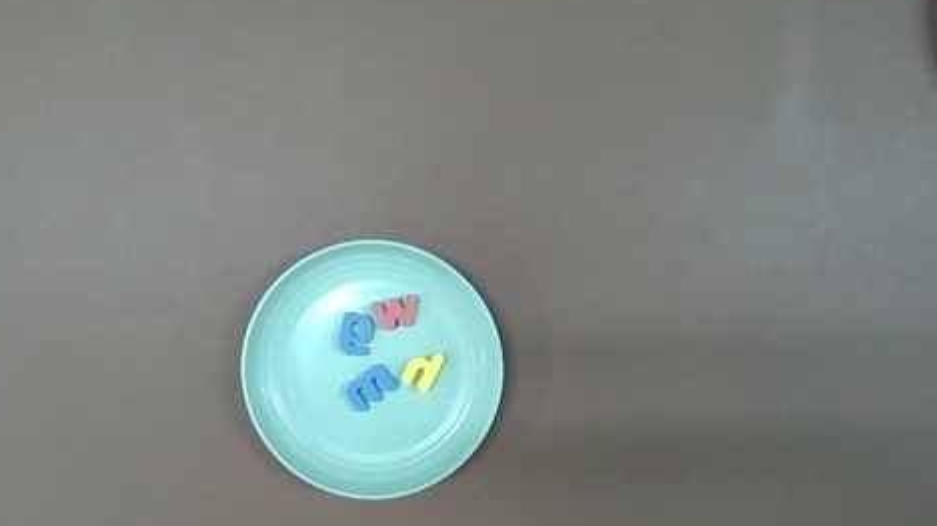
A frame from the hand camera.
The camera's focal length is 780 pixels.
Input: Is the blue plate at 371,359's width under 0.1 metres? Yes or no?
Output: No.
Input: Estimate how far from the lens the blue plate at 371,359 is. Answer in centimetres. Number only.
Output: 61.1
